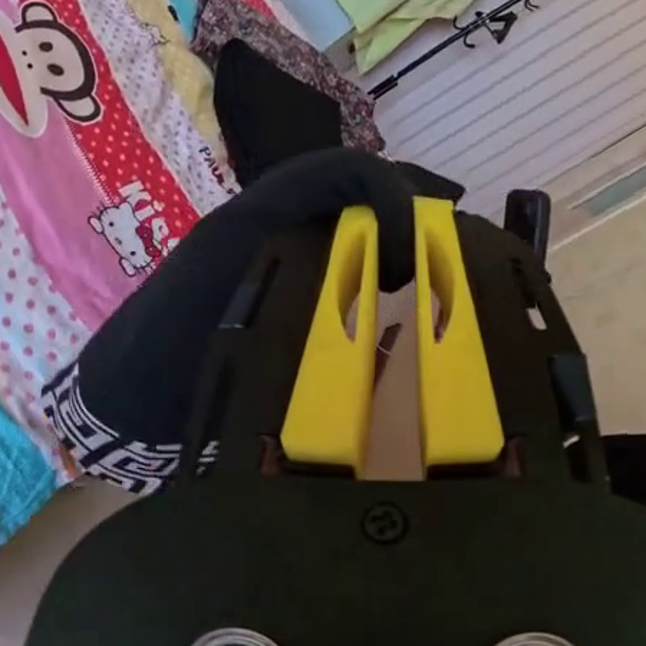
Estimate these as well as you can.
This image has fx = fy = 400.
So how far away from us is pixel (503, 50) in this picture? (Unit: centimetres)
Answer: 172.8
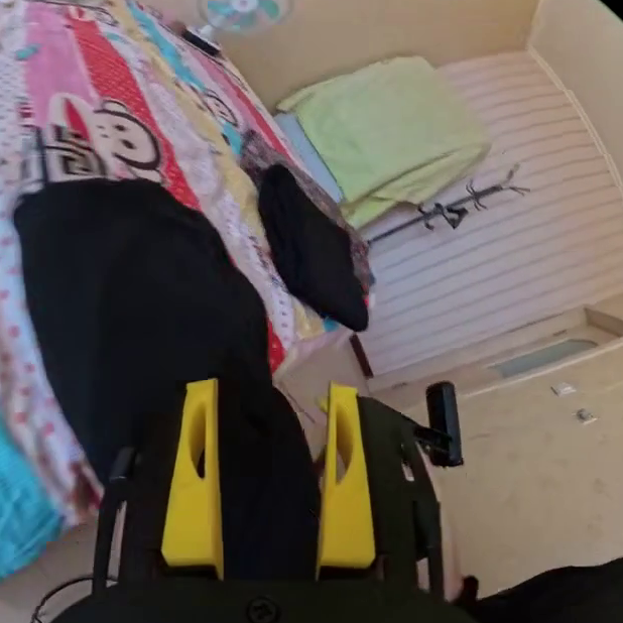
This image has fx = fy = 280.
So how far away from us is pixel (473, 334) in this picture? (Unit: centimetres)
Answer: 222.7
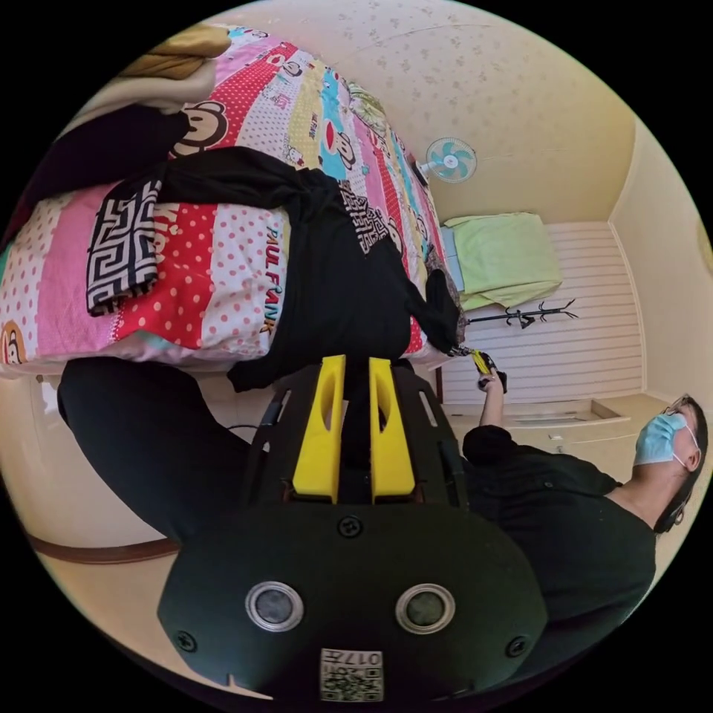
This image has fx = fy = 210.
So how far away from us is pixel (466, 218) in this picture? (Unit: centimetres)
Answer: 182.1
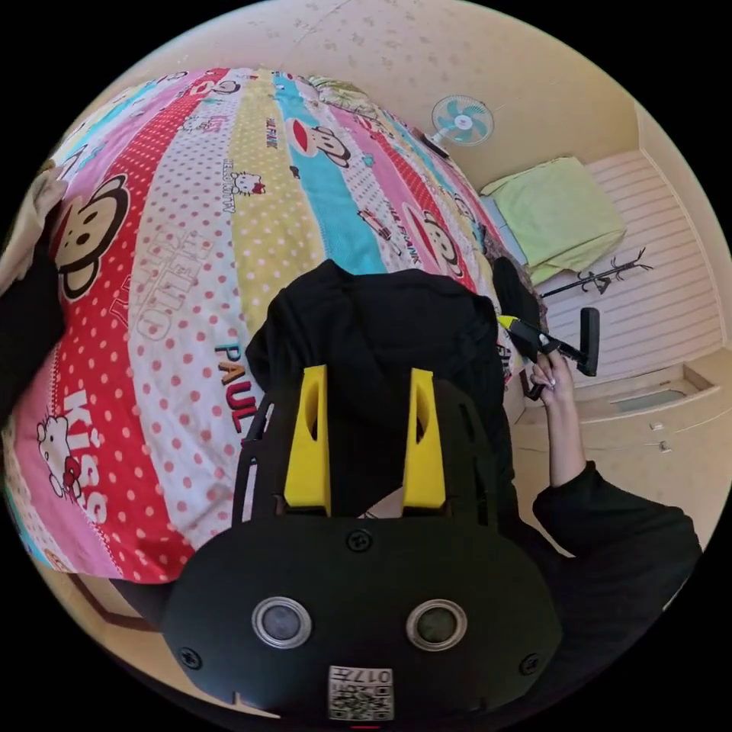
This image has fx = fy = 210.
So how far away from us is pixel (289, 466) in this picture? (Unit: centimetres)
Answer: 7.0
